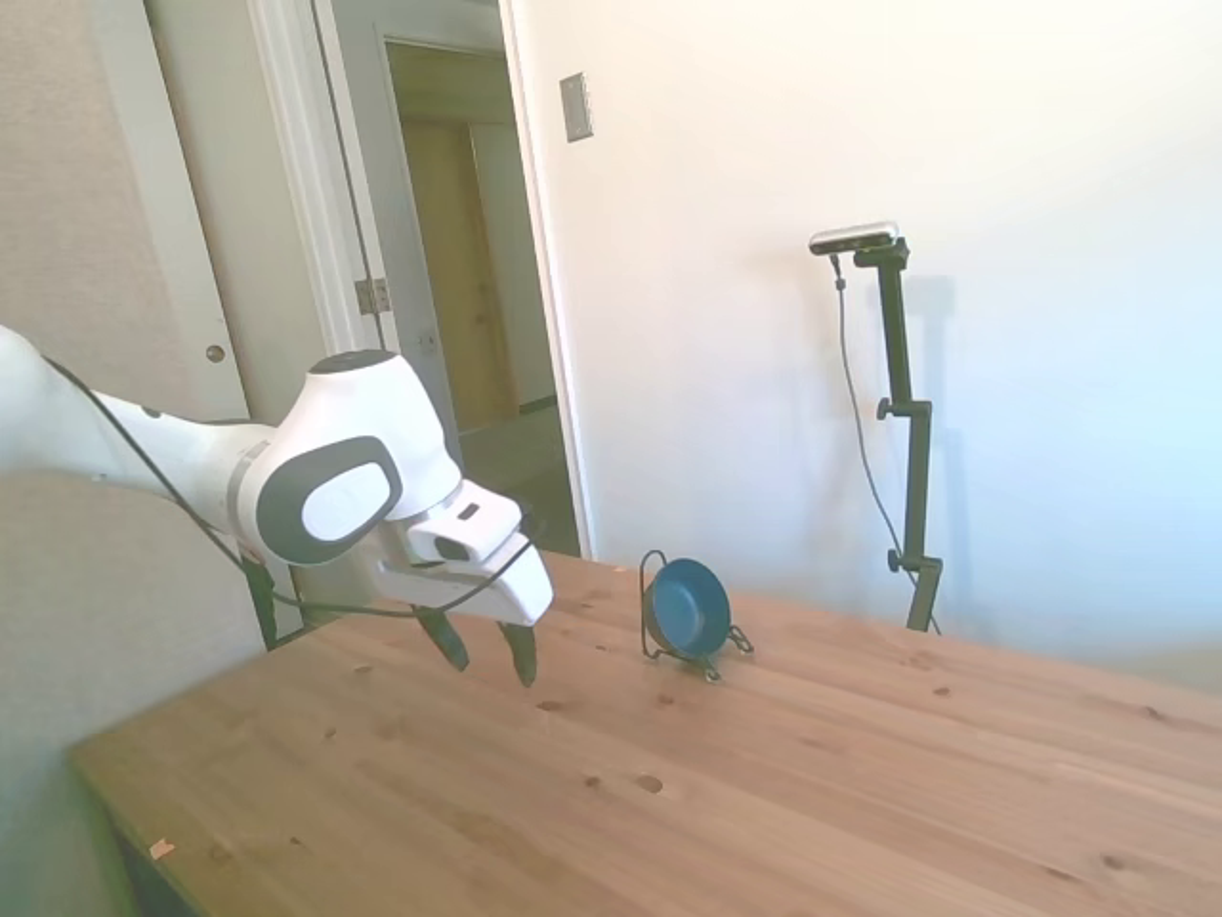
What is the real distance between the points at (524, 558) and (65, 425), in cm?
33.7
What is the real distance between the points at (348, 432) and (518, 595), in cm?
19.2
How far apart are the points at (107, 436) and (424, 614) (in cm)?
32.1
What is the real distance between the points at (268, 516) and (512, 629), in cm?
24.6
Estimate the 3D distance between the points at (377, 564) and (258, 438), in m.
0.188
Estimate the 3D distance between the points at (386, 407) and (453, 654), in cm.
29.9
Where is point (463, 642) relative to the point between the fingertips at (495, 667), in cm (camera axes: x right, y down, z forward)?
-3.6, -2.1, 1.7
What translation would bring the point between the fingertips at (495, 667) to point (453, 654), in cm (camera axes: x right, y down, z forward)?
-4.3, -1.2, 0.5
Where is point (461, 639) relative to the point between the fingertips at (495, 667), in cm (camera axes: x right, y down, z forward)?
-3.7, -2.6, 1.4
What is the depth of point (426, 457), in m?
0.612
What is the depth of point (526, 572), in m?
0.638
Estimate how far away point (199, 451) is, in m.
0.590
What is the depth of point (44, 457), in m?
0.478
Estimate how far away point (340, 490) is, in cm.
54.4
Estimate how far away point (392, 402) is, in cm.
58.4
